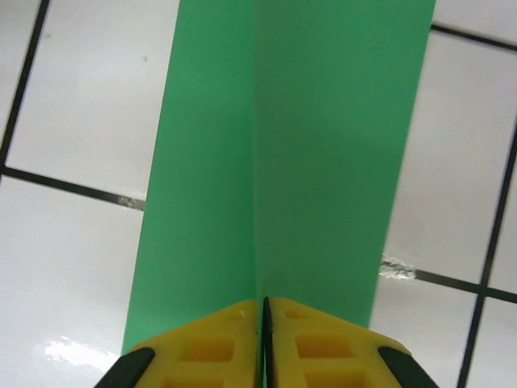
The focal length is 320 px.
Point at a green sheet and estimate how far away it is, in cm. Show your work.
Location: (289, 94)
Edge pixels: (155, 154), (394, 194)
Apparent size = √((394 - 155)² + (194 - 154)²) = 242 px
Actual size ≈ 9.6 cm
Distance from the camera = focal length × actual size / apparent size = 320 × 9.6 / 242 = 12.7 cm
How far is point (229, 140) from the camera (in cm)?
12.6
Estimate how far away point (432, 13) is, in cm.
13.0
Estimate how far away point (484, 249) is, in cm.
12.8
